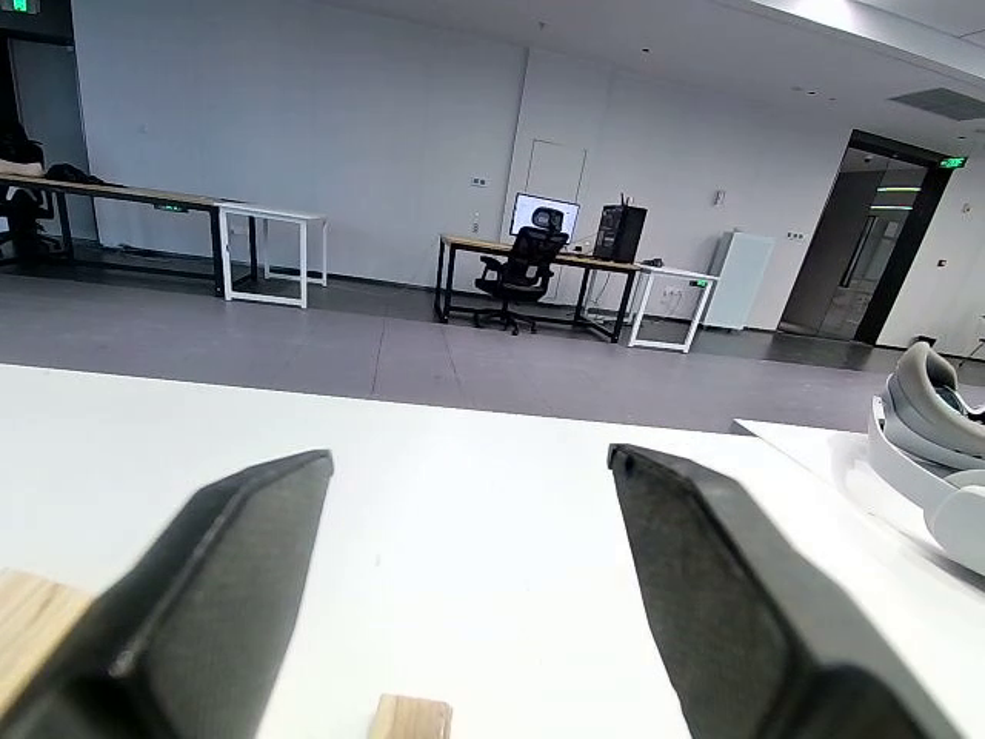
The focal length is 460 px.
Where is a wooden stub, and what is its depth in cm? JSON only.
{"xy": [411, 716], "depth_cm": 15.3}
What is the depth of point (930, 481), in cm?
31.2
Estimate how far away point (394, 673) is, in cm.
18.1
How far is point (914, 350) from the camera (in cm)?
40.4
